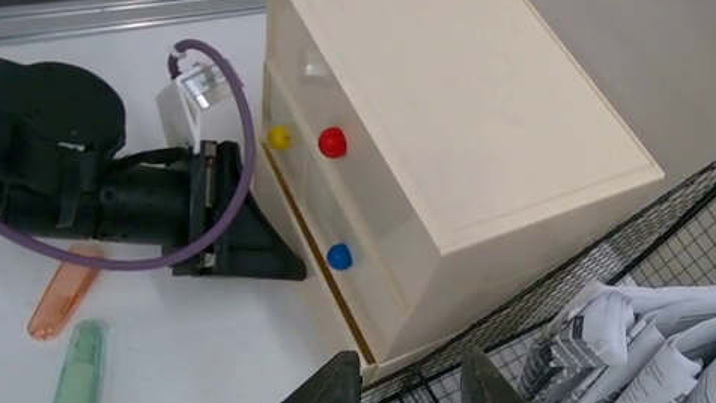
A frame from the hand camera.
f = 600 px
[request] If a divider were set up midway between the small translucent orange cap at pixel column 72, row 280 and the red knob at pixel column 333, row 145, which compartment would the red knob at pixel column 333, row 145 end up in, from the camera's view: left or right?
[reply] right
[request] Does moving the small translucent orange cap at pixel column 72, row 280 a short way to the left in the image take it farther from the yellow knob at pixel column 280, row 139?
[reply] yes
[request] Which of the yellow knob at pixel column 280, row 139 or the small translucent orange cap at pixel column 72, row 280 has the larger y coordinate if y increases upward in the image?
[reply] the yellow knob
